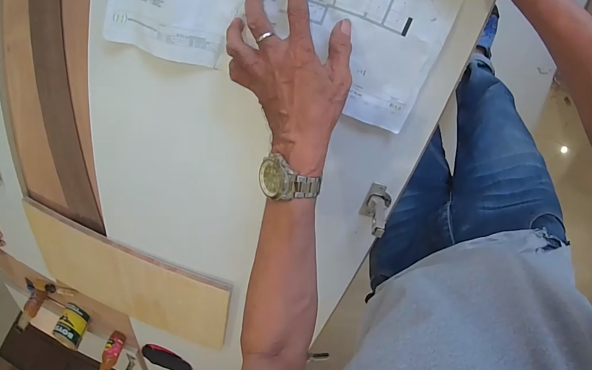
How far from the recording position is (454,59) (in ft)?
1.180

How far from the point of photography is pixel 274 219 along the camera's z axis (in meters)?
0.364

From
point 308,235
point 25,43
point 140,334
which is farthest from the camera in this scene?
point 140,334

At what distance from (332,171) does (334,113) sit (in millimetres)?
153

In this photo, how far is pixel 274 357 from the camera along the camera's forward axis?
14.36 inches

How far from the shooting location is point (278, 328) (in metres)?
0.366

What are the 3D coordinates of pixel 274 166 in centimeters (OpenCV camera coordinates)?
(-2.2, -1.8, 35.1)

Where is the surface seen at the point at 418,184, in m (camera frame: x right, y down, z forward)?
(0.235, 0.001, 0.652)

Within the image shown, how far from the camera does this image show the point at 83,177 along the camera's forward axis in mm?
612

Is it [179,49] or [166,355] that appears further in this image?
[166,355]

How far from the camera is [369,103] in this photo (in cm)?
41.0

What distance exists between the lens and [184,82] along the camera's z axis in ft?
1.500

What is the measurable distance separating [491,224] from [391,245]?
17.3 cm

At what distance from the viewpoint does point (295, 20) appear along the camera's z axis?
1.066 ft

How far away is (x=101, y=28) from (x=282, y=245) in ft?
1.252

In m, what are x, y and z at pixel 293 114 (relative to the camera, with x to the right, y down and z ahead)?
(-0.003, -0.068, 0.341)

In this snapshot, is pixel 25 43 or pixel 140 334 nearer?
pixel 25 43

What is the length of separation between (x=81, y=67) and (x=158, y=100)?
15.7 cm

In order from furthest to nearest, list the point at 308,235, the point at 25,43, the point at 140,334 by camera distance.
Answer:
the point at 140,334 → the point at 25,43 → the point at 308,235

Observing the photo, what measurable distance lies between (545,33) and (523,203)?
0.331 m

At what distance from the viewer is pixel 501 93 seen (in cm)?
68.5

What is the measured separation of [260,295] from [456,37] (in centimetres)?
36.1
